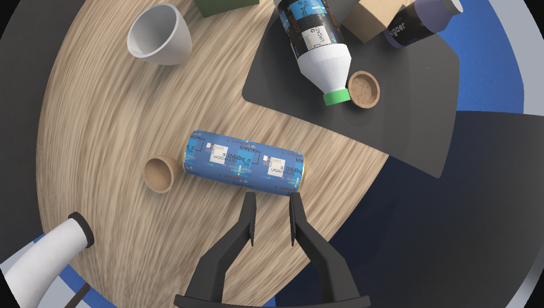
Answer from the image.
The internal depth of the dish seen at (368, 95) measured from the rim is 0.010 m.
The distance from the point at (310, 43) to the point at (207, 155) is 0.156 m.
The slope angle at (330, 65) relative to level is 35°.
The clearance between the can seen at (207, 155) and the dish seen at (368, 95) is 0.097 m.
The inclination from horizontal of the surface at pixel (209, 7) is 90°.
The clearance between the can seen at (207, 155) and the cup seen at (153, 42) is 0.088 m.
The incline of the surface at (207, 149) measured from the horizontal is 25°.
